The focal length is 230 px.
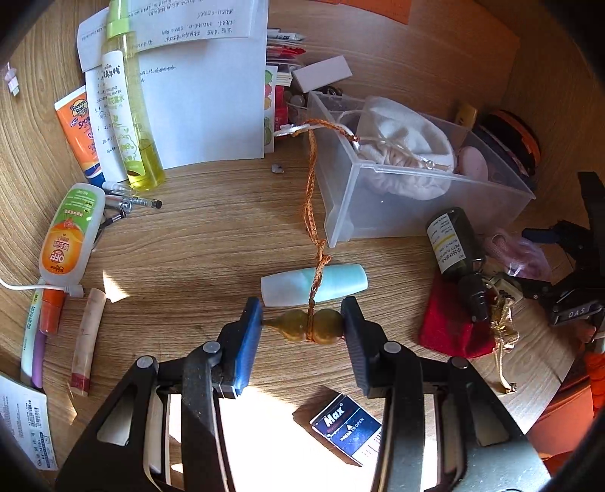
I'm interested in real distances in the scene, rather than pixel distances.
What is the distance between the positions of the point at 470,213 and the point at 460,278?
0.257 feet

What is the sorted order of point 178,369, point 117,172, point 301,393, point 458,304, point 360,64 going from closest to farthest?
point 178,369
point 301,393
point 458,304
point 117,172
point 360,64

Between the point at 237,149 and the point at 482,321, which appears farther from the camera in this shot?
the point at 237,149

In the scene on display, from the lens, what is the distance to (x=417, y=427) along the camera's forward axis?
0.132ft

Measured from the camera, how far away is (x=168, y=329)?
0.418 feet

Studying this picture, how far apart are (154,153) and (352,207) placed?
207 millimetres

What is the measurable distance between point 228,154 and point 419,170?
8.02 inches

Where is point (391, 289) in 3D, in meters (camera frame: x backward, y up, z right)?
(-0.163, -0.033, 0.066)

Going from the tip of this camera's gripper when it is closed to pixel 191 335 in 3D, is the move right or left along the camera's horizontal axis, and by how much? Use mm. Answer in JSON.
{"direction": "left", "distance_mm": 70}

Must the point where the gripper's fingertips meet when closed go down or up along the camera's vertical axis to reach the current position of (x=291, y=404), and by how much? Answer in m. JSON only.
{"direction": "down", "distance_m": 0.056}

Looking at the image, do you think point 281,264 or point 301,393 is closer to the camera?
point 301,393

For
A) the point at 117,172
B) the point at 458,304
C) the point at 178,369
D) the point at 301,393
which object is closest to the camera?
the point at 178,369

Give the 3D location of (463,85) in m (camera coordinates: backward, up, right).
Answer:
(-0.305, 0.327, 0.330)

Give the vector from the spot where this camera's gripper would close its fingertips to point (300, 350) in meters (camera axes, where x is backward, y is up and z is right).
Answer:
(0.000, -0.029, -0.001)

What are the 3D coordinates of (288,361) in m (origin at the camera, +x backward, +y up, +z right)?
(-0.126, -0.069, -0.008)

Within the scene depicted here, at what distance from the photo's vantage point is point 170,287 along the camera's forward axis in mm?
146

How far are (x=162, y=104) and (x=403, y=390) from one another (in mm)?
285

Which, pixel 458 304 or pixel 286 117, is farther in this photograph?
pixel 286 117

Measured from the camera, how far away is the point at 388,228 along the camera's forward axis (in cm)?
18.5

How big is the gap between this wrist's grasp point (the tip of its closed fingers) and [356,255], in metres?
0.071

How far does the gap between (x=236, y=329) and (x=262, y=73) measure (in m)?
0.220

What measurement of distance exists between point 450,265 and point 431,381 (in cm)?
11.1

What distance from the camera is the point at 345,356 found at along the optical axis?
0.130 m

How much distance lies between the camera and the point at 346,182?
137 millimetres

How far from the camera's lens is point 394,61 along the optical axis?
0.277m

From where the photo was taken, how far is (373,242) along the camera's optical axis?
7.50 inches

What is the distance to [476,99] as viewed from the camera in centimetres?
32.7
